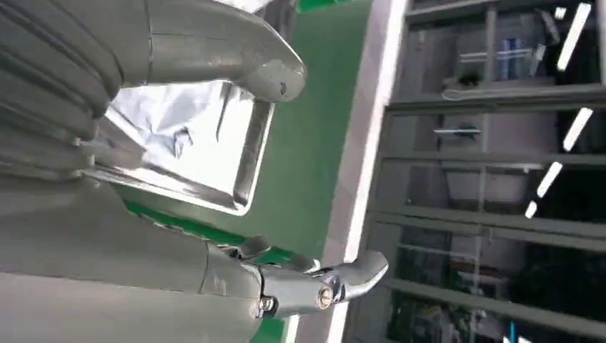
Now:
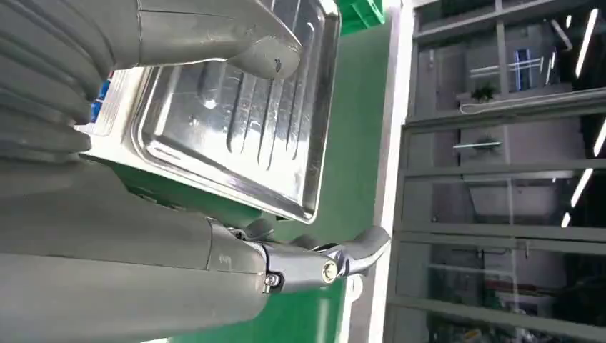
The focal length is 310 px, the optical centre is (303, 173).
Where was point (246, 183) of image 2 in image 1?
moved
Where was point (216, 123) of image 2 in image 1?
moved
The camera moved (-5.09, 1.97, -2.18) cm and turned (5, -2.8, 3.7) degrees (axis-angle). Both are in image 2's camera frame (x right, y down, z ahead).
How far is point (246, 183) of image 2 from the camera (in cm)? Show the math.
Match in image 1: it moved, so can't triangulate
Estimated depth ≈ 27.6 cm
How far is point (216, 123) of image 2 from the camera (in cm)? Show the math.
Match in image 1: it moved, so can't triangulate
Estimated depth ≈ 25.4 cm
